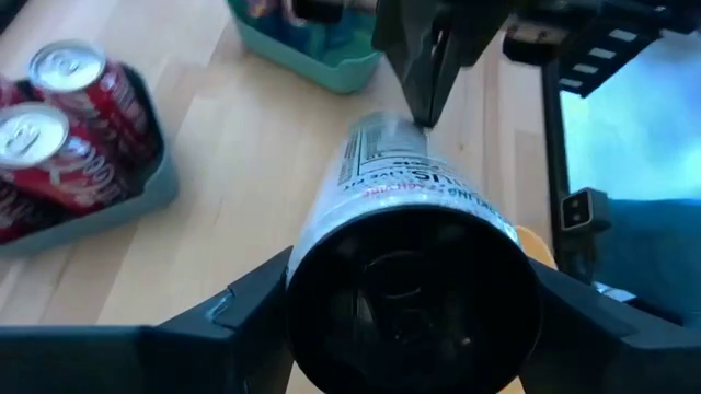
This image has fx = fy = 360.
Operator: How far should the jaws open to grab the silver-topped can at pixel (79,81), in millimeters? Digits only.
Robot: 55
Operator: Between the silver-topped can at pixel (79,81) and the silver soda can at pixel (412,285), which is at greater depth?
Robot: silver-topped can
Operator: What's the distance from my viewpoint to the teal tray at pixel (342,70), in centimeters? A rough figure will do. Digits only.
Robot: 41
